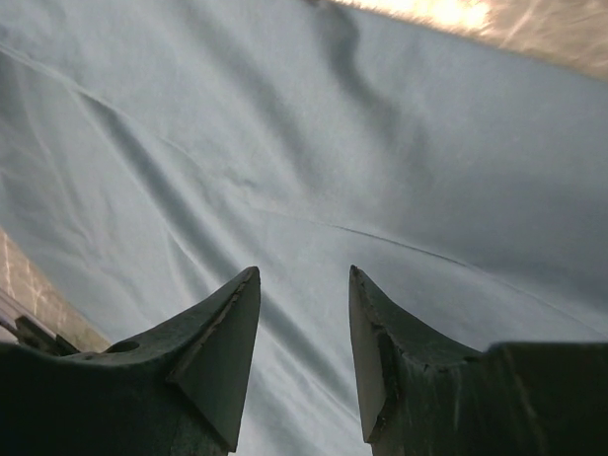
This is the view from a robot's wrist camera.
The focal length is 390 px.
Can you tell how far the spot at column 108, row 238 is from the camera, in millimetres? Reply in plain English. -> The range from the camera to the spot at column 108, row 238 is 341 mm.
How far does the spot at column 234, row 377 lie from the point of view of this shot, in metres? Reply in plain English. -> The range from the camera to the spot at column 234, row 377 is 0.107 m.
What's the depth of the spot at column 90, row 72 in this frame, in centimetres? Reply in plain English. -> The spot at column 90, row 72 appears at a camera distance of 27.2 cm.
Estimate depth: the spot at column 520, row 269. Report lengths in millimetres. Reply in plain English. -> Along the camera's viewing axis, the spot at column 520, row 269 is 165 mm out.
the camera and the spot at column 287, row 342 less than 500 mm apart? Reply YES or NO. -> YES
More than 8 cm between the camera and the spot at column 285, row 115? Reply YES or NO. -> YES
